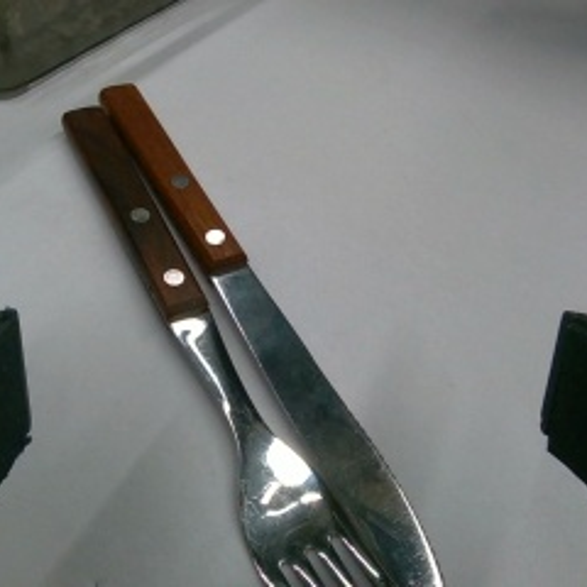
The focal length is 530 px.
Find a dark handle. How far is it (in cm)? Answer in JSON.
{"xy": [169, 282], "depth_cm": 14.7}
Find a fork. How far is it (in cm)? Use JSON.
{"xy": [304, 553], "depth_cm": 11.3}
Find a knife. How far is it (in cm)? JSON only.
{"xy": [346, 461], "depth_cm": 12.5}
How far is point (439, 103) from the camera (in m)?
0.24
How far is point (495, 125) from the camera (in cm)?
23.5
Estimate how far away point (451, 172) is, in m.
0.21
